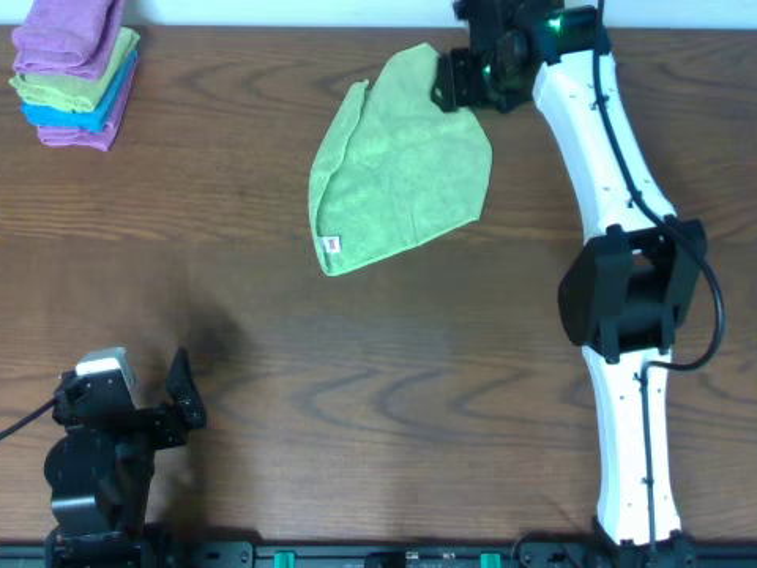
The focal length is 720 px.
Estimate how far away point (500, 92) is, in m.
0.791
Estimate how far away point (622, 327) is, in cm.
61.6
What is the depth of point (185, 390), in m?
0.714
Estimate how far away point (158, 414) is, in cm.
69.4
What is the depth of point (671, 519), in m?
0.673
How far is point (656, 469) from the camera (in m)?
0.660
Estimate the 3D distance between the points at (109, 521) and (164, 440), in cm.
13.8
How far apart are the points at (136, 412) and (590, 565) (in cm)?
47.4
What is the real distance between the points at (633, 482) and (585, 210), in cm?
25.3
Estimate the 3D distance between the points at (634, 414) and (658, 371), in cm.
4.4
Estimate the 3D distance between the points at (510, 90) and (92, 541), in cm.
60.0
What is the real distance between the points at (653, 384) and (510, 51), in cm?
33.3
